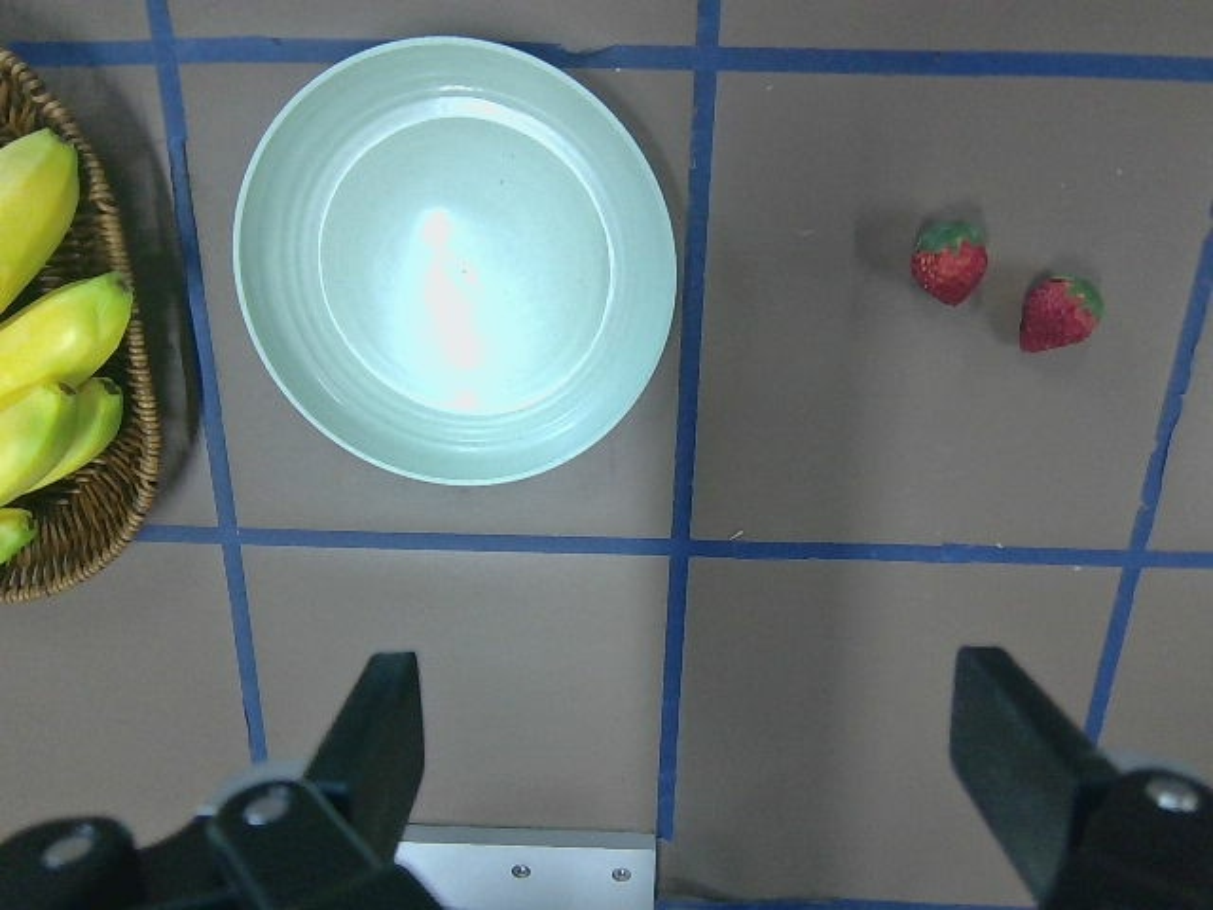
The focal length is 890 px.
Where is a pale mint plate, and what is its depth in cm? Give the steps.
Location: (457, 273)
Endpoints: (454, 38), (454, 482)
Apparent size = 482 − 38 = 444 px
Actual size ≈ 19.6 cm
Distance from the camera = focal length × actual size ÷ apparent size = 890 × 19.6 ÷ 444 = 39.3 cm
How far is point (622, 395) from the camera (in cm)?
41.7
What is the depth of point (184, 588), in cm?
48.4
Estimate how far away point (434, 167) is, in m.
0.398
